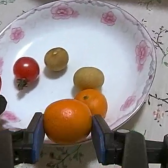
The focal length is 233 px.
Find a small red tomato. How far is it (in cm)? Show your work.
Position in the image: (26, 68)
Edges: (22, 57), (29, 83)
Span in the image = sqrt((29 - 22)^2 + (83 - 57)^2) = 27 px
Real span: about 2.7 cm
Distance = focal length * real span / span in the image = 233 * 2.7 / 27 = 23.3 cm
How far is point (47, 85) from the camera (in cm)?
24.3
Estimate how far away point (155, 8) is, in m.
0.289
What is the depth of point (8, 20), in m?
0.330
